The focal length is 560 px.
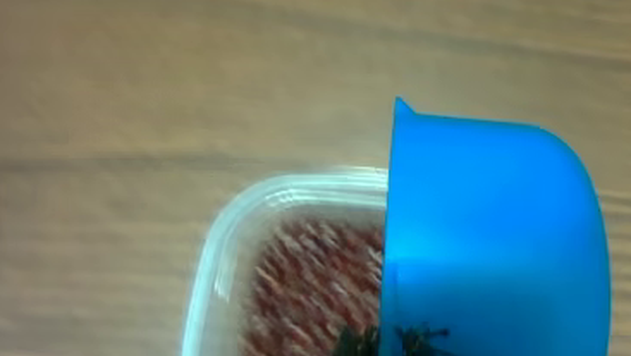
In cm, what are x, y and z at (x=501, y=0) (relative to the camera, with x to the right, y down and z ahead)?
(11.3, -10.8, 32.4)

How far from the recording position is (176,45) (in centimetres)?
34.4

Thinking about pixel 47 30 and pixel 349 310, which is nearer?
pixel 349 310

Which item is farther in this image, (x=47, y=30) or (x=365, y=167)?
(x=47, y=30)

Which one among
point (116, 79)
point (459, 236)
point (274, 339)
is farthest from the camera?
point (116, 79)

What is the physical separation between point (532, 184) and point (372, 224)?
14.2 centimetres

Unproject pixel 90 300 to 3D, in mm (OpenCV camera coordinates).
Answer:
(-115, 63, 310)

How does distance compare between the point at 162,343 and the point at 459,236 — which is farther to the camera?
the point at 162,343

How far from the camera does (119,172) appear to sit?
0.327m

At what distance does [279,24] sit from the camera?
33.9 cm

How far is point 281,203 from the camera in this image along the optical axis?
9.29 inches

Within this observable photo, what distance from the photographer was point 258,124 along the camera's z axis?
32.3 cm

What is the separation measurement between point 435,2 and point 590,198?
0.245m

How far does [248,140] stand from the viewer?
322mm

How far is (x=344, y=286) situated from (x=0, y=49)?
25.9 centimetres

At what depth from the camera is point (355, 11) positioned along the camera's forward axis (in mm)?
335

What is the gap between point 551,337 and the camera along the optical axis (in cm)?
10.1

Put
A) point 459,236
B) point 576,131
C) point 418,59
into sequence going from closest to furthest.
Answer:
point 459,236
point 576,131
point 418,59

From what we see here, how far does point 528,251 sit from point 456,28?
248mm

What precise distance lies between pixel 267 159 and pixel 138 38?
11.2 cm

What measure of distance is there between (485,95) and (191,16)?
18.3cm

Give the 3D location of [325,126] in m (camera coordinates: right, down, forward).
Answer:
(0.007, -0.029, 0.318)

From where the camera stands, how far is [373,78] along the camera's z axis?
0.322 metres
